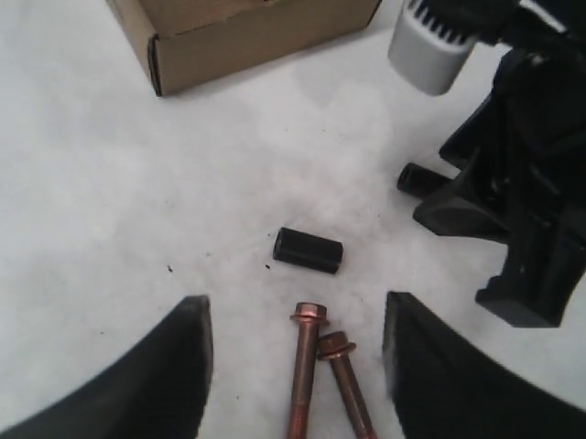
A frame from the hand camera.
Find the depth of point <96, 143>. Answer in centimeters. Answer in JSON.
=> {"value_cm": 24.5}
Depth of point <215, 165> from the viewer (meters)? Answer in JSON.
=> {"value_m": 0.255}
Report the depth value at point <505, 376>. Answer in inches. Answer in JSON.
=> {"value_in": 3.0}
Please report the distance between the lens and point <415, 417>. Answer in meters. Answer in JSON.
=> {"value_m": 0.096}
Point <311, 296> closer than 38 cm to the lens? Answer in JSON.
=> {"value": true}
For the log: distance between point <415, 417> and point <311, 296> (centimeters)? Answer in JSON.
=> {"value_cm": 14.5}
